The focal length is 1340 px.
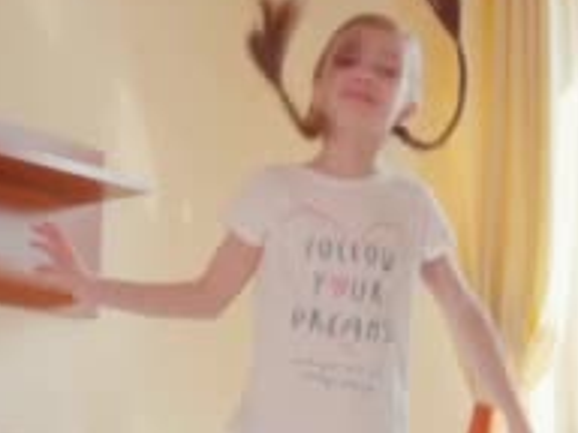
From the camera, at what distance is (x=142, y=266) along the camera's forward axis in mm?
3472

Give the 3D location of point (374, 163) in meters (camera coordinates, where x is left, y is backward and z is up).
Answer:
(-0.12, -1.86, 0.07)

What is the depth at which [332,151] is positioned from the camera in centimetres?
182

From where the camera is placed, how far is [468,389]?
3527 millimetres

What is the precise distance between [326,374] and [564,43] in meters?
2.12

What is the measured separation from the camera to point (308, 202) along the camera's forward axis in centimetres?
176

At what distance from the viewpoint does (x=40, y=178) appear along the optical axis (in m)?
3.01

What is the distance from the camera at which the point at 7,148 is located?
283 centimetres

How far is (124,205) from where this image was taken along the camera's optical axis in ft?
11.4

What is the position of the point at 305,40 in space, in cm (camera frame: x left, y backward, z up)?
(-5, -409, 53)

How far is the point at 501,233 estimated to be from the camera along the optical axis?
346 cm

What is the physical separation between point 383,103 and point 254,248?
26cm

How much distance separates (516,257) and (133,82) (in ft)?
3.63

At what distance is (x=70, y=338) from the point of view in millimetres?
3238

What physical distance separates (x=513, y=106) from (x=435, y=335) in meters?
0.66

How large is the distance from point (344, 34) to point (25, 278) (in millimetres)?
1305

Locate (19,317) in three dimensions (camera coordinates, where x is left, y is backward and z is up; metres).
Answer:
(0.63, -3.12, -0.24)
